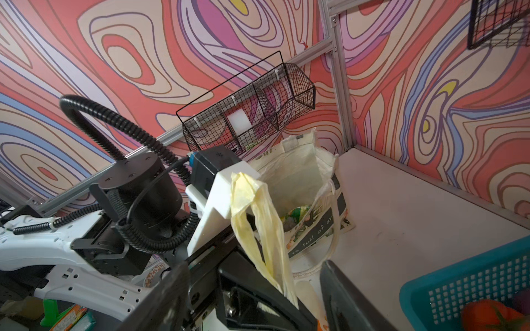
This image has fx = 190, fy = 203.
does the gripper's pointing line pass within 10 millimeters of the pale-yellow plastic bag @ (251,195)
No
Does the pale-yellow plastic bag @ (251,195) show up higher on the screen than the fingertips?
Yes.
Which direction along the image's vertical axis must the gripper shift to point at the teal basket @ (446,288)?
Down.
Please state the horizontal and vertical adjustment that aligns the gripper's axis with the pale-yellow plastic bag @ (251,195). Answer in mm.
Move the gripper 1 millimeter left and 22 millimeters up.
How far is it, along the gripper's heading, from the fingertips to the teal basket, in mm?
Roughly 108 millimeters.
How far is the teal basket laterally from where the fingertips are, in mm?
About 295 millimeters right, I think.
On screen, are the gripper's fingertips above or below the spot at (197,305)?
In the frame, the gripper's fingertips are above the spot at (197,305).
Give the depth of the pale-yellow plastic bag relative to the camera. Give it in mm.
I'd estimate 111 millimeters.
